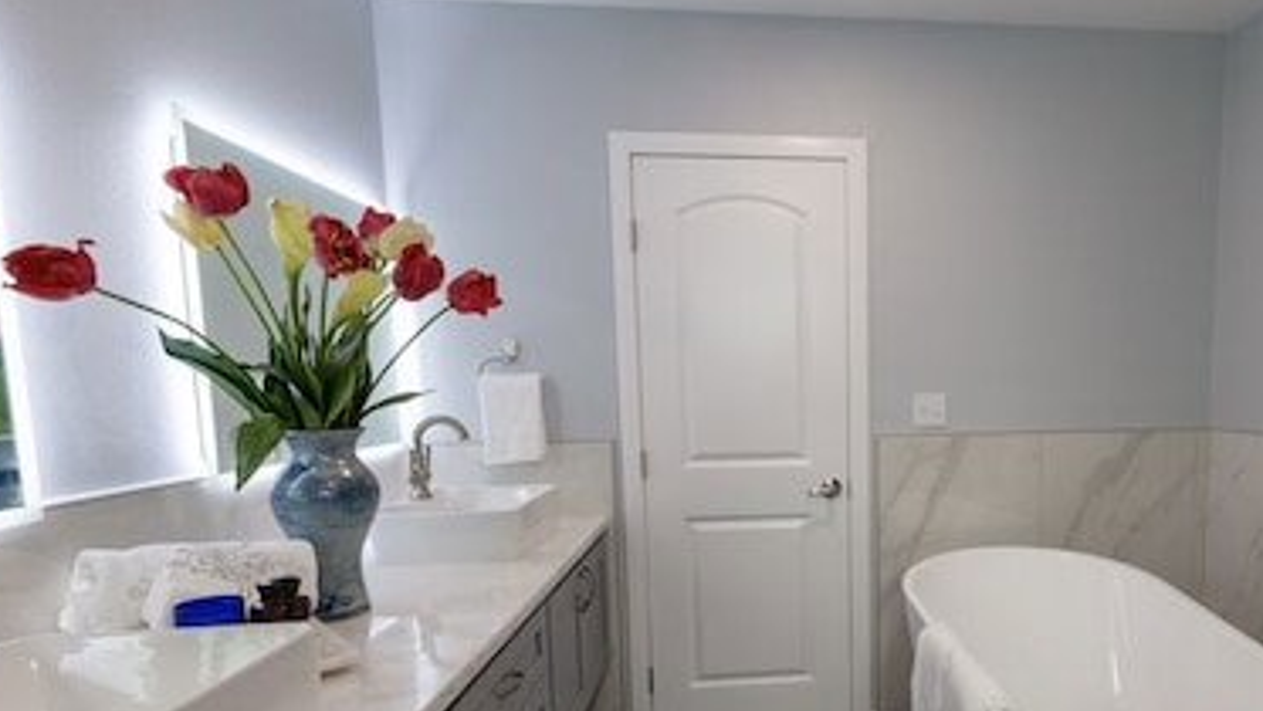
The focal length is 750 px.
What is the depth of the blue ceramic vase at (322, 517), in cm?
149.2
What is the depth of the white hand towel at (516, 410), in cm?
242.8
